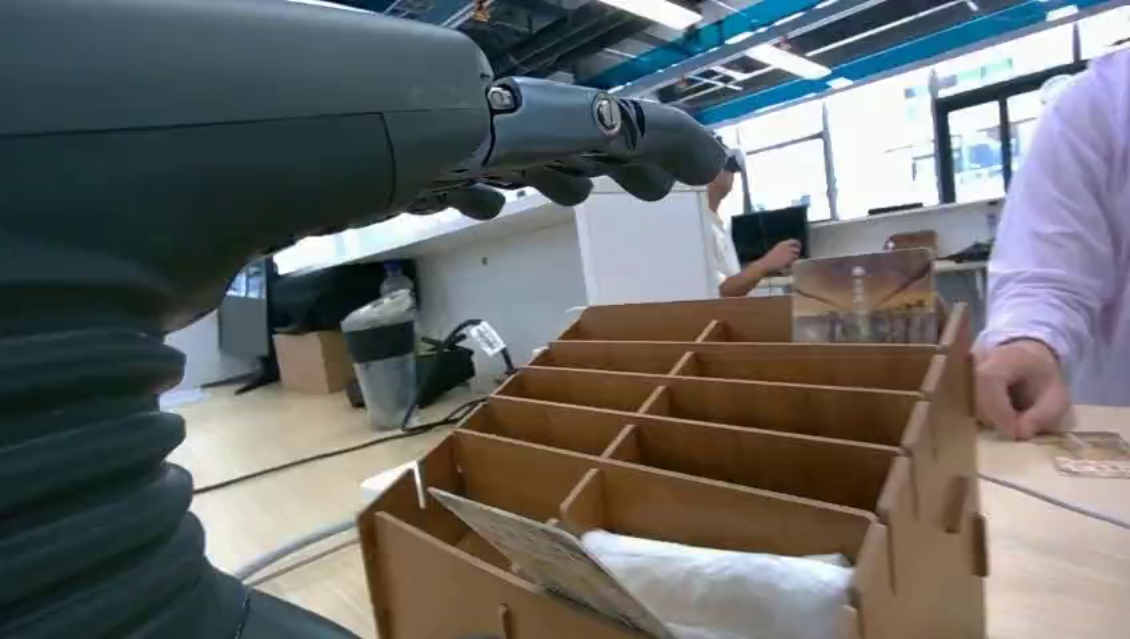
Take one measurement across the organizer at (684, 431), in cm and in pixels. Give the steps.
Real span ≈ 23.0 cm
Edge pixels: (419, 467), (976, 467)
Span in the image = 976 − 419 = 557 px
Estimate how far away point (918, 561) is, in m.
0.16
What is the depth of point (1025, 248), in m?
0.65
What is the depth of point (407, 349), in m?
0.72
